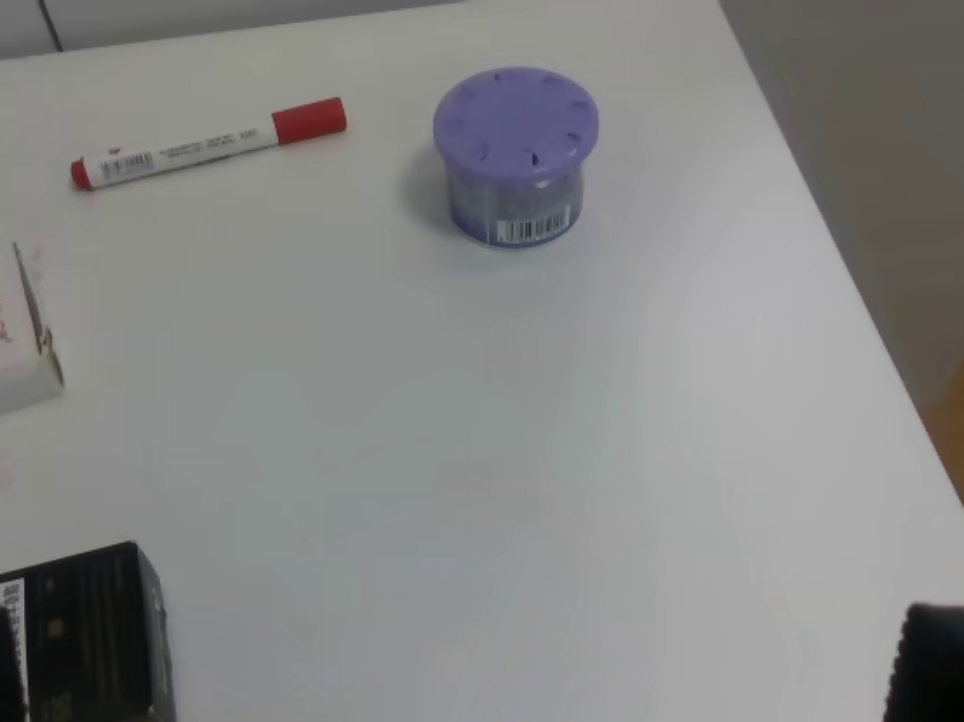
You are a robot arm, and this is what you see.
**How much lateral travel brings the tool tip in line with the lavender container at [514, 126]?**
4.3 centimetres right

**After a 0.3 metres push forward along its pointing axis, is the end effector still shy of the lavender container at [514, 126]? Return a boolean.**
True

